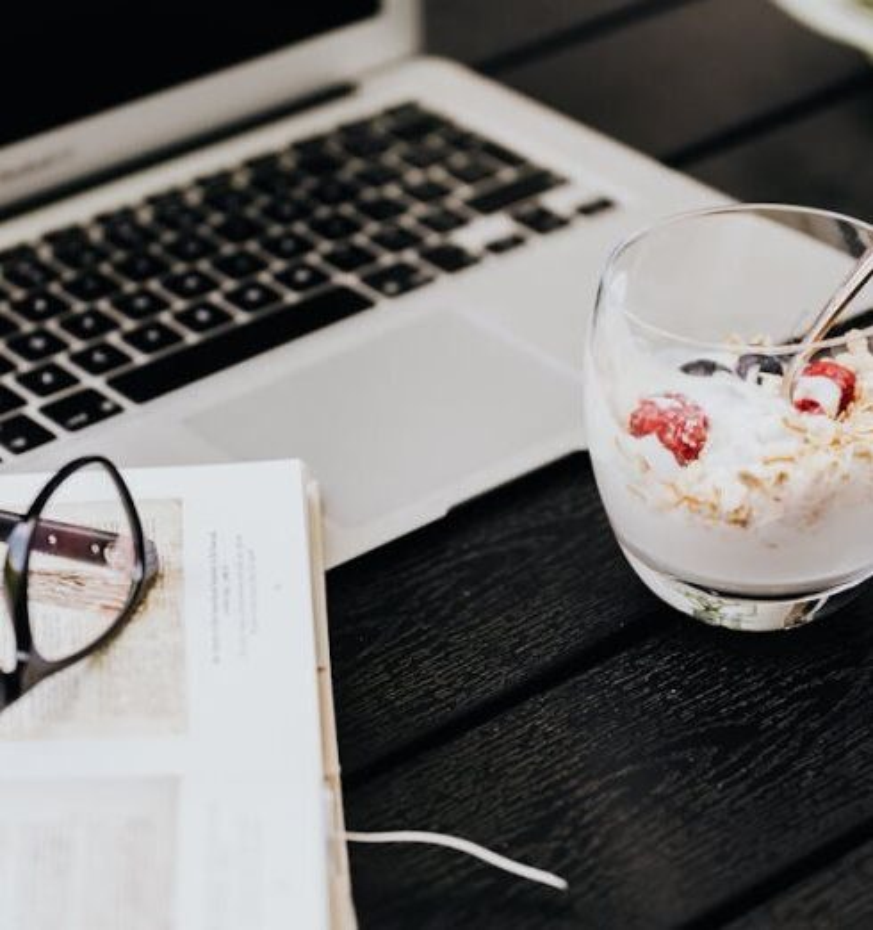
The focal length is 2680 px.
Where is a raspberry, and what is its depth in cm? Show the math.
Location: (672, 424)
Opposite edges: (636, 405), (704, 442)
Apparent size = sqrt((704 - 636)**2 + (442 - 405)**2) = 77 px
Actual size ~ 2.0 cm
Depth = focal length * actual size / apparent size = 2680 * 2.0 / 77 = 69.6 cm
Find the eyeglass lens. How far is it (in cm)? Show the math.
Location: (79, 565)
Opposite edges: (61, 660), (98, 465)
Apparent size = sqrt((98 - 61)**2 + (660 - 465)**2) = 198 px
Actual size ~ 5.2 cm
Depth = focal length * actual size / apparent size = 2680 * 5.2 / 198 = 70.4 cm
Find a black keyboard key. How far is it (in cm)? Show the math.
Location: (239, 344)
Opposite edges: (120, 392), (362, 296)
Apparent size = sqrt((362 - 120)**2 + (392 - 296)**2) = 260 px
Actual size ~ 8.0 cm
Depth = focal length * actual size / apparent size = 2680 * 8.0 / 260 = 82.5 cm
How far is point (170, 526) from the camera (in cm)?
71.2
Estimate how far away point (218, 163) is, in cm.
92.5
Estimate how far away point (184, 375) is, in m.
0.812
